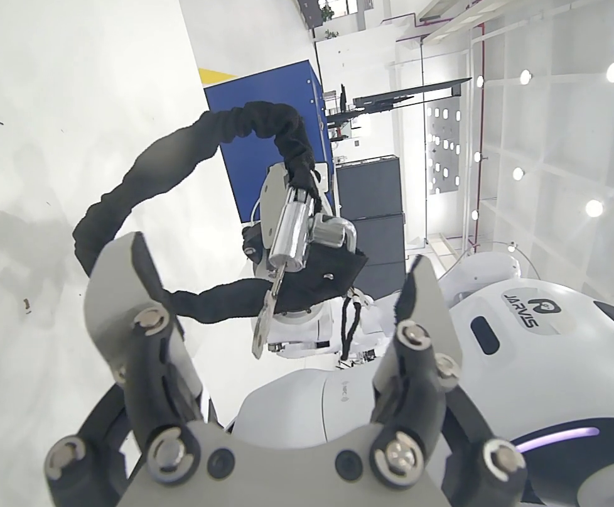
**closer one? the point at <525, 499> / the point at <429, 70>
Answer in a sentence.**
The point at <525, 499> is closest.

**The point at <230, 21> vs the point at <493, 362>: is the first one nearer the camera? Yes or no?**
no

**Let me know the depth of the point at <392, 4>. Tell me briefly.**
Depth: 621.5 centimeters.

